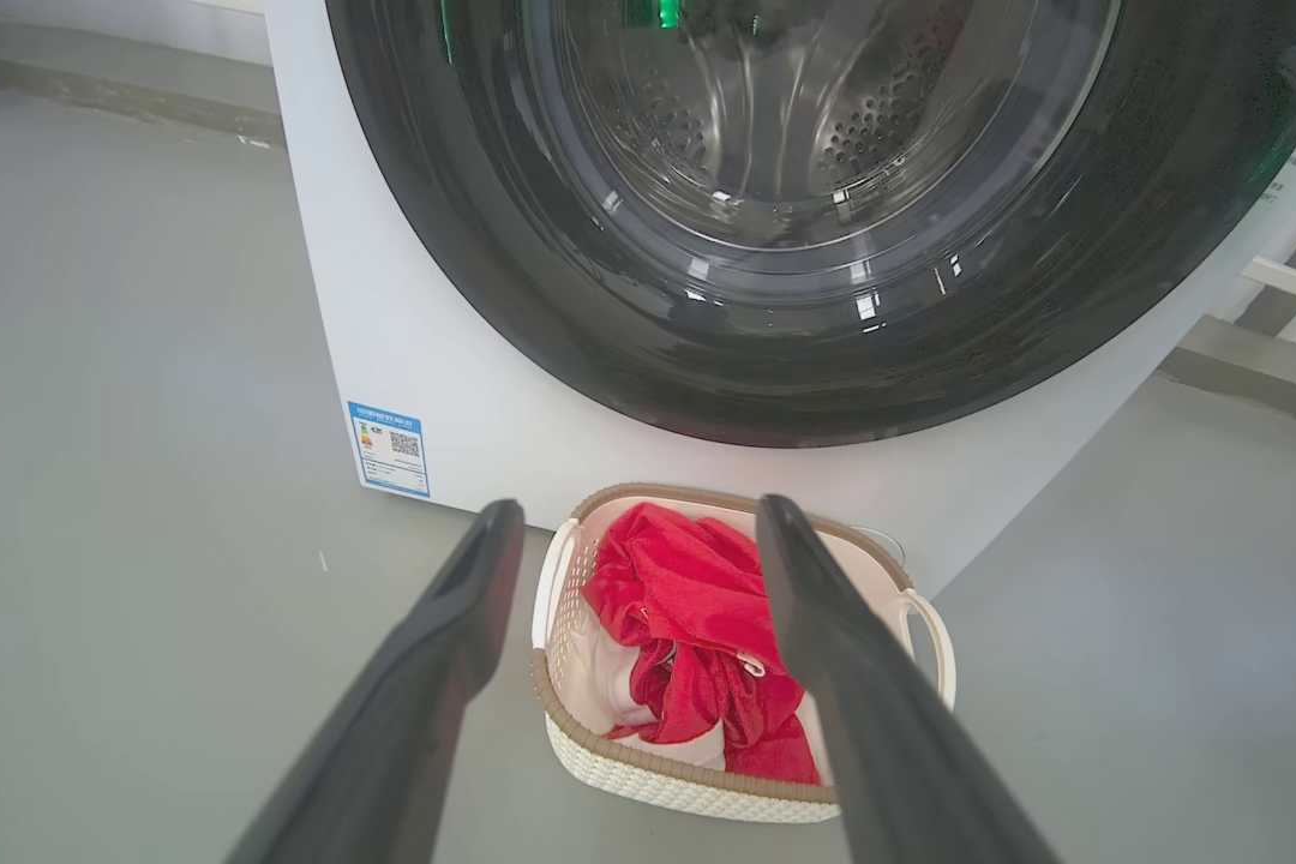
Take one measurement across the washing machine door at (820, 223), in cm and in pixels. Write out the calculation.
True span: about 43.9 cm
Edges: (411, 223), (1236, 223)
Span in pixels = 1236 - 411 = 825 px
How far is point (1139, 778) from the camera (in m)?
0.52
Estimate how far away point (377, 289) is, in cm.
42.6
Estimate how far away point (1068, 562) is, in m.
0.71
